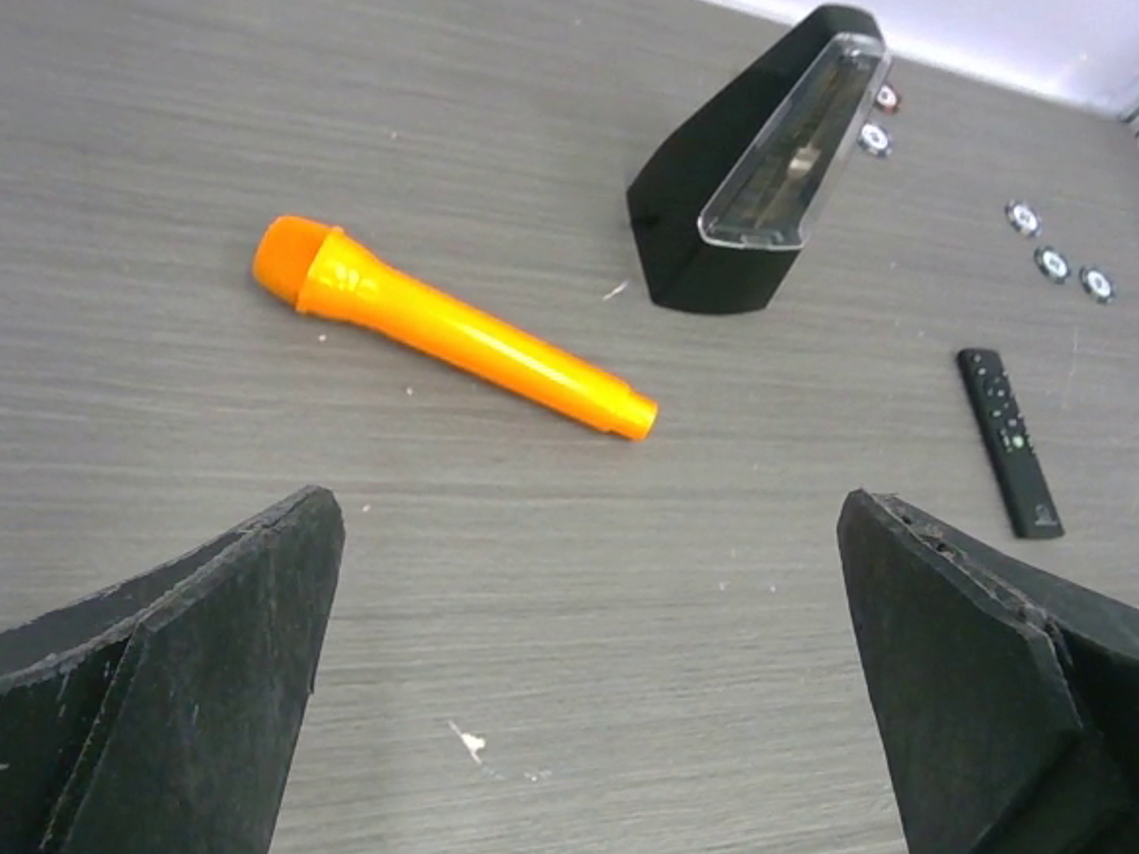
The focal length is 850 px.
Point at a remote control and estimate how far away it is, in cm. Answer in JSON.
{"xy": [1001, 424], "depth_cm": 62.8}
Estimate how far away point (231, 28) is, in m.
0.536
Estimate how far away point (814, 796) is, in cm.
45.4
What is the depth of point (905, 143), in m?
0.766
